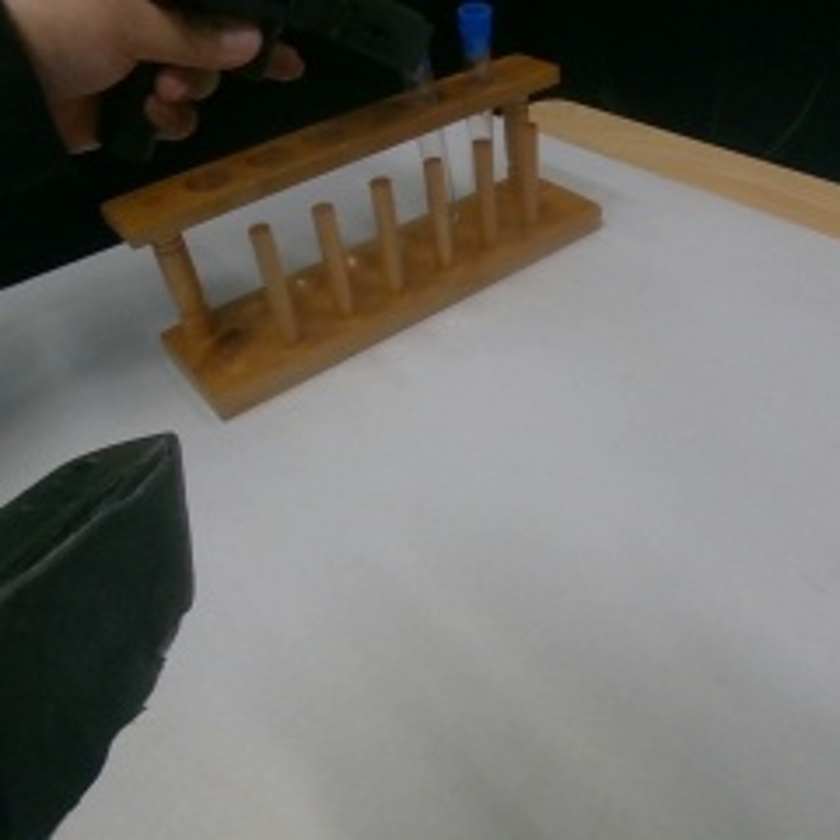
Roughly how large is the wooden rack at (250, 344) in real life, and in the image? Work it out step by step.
Physical size ≈ 20.7 cm
Edge pixels: (177, 305), (536, 140)
Size in pixels = √((536 − 177)² + (305 − 140)²) = 395 px
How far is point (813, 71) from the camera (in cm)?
136.4
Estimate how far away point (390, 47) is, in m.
0.34
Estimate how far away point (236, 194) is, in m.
0.33
